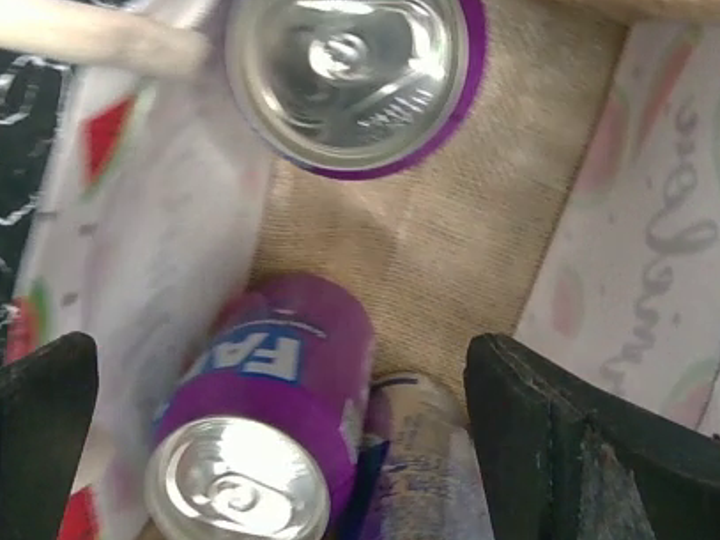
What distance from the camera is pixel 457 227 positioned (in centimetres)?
28.3

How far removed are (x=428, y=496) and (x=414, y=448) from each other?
0.096 feet

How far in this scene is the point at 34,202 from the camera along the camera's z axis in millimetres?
301

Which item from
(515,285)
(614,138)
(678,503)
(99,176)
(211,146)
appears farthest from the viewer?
(515,285)

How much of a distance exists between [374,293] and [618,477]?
0.708ft

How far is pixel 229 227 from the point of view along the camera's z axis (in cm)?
25.3

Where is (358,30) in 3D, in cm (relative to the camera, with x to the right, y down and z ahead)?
(-0.1, -5.5, 16.0)

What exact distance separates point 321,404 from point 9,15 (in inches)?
5.19

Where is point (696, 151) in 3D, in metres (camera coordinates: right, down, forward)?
(0.087, -0.031, 0.185)

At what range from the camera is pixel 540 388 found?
109 mm

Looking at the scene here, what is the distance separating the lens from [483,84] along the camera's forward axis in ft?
0.863

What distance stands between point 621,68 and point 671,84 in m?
0.048

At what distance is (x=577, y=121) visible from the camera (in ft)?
0.869

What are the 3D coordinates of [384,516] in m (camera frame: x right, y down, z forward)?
(0.007, 0.071, 0.202)

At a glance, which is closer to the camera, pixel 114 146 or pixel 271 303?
pixel 114 146

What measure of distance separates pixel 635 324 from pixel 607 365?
0.018 meters

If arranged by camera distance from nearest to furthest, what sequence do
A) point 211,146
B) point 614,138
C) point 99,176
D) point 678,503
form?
point 678,503 → point 99,176 → point 211,146 → point 614,138

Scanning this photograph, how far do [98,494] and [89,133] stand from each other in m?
0.101

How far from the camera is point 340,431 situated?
0.206 meters

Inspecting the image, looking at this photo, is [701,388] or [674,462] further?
[701,388]

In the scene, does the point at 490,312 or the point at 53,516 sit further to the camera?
the point at 490,312

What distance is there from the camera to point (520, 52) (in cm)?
25.7

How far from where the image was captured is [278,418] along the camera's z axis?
0.194 meters
